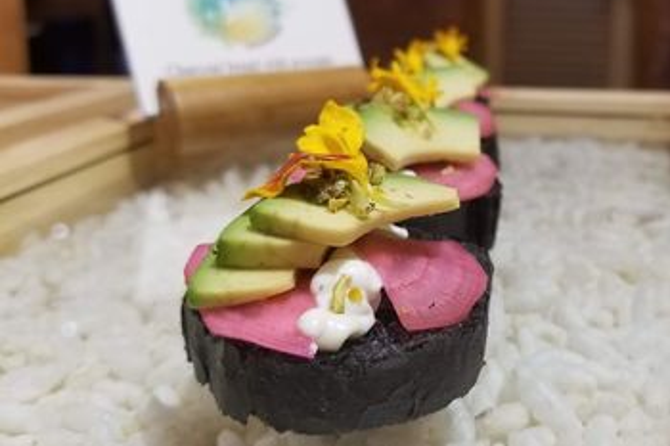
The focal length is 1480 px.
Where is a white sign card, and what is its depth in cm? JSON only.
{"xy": [228, 22], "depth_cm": 54.4}
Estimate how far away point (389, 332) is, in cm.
26.4
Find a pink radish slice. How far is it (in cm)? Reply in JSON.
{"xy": [263, 316], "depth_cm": 26.1}
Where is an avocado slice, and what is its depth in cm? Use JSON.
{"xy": [345, 221], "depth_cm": 26.3}
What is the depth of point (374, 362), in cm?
25.8
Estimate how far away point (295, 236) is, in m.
0.262
